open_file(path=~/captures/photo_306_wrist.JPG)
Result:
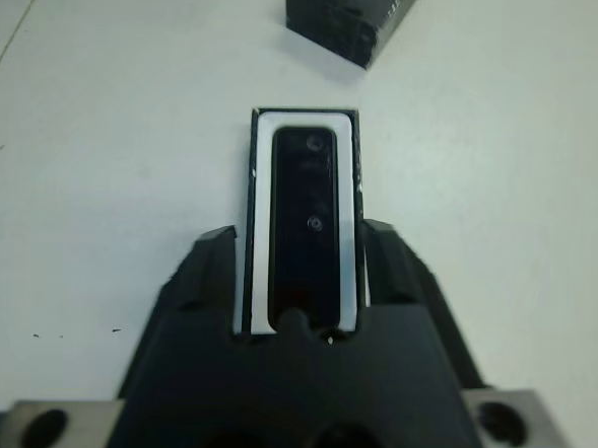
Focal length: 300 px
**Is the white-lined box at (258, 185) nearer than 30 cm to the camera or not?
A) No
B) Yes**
B

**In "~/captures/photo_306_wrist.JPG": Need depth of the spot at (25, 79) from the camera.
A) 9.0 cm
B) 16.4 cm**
B

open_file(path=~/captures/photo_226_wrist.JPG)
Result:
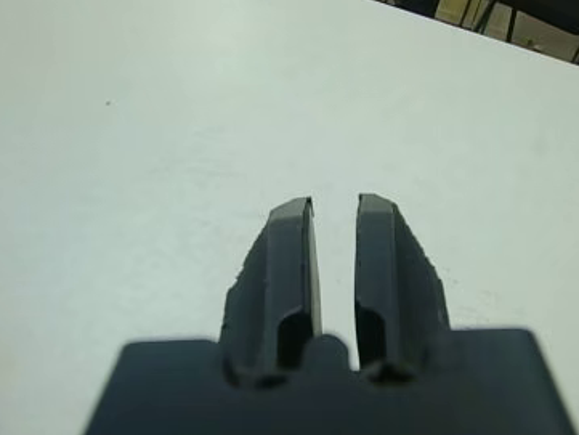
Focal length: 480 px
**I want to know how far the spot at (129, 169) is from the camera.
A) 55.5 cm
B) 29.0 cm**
B

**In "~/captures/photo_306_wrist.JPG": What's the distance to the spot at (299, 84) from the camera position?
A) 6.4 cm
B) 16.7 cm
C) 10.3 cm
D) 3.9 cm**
B

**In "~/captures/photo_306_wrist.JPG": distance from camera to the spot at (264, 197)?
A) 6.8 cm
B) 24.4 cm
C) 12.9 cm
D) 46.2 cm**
C

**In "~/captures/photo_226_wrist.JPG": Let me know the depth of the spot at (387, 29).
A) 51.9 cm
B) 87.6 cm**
A

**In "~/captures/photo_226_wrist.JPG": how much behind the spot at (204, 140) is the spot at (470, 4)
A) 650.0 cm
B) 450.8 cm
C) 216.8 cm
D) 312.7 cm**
C

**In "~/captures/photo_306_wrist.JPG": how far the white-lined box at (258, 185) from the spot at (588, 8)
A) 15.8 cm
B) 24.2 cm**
B

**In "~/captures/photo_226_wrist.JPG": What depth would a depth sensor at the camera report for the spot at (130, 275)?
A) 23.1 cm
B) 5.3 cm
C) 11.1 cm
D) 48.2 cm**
A

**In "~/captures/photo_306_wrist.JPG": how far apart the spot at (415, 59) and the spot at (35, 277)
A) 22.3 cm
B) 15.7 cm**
A

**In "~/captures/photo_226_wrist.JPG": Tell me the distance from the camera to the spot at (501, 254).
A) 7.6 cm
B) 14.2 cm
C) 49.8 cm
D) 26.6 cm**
D

